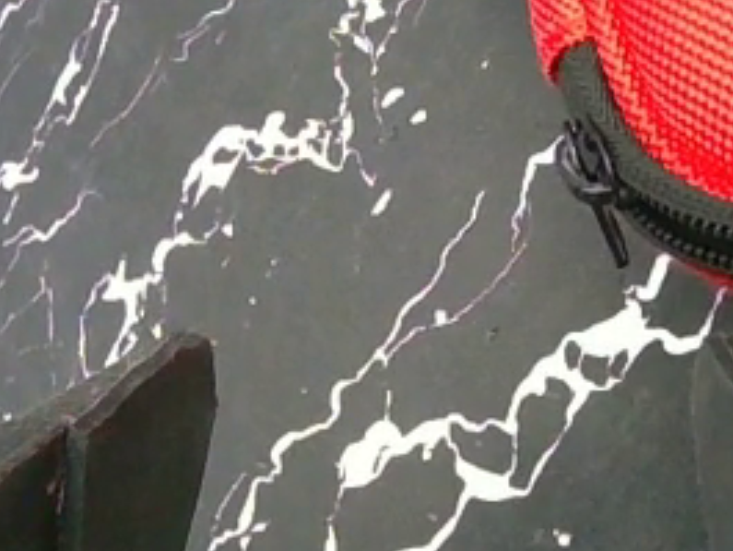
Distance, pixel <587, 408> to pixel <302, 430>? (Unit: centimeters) 8.3 centimeters
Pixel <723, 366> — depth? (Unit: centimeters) 12.7 centimeters
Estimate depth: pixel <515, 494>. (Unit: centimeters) 24.1 centimeters
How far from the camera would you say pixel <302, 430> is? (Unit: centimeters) 28.6 centimeters
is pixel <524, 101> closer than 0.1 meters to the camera no
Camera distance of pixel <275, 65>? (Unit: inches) 12.6 inches
